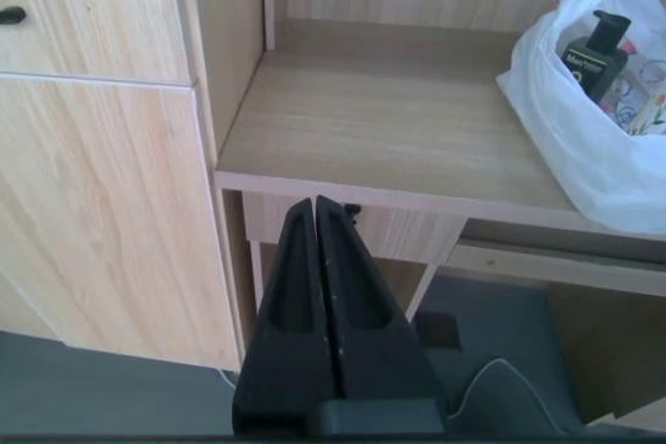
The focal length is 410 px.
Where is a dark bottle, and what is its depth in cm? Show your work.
Location: (596, 61)
Edge pixels: (580, 38), (622, 67)
Span in the image = sqrt((622 - 580)^2 + (67 - 38)^2) = 51 px
True span: about 6.1 cm
Depth = focal length * true span / span in the image = 410 * 6.1 / 51 = 49.0 cm
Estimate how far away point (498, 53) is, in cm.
69.8
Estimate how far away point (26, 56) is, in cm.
41.8
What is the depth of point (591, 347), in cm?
100.5
